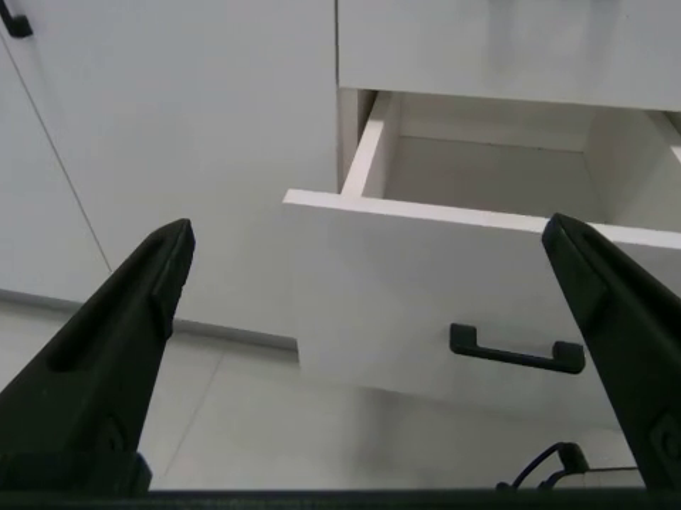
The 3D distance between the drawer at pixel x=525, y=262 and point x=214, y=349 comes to 64.3 cm.
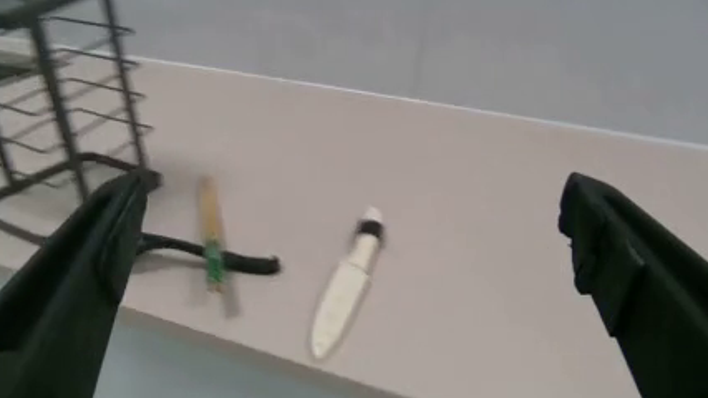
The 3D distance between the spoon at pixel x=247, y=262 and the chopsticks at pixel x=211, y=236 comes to 4.3 cm.
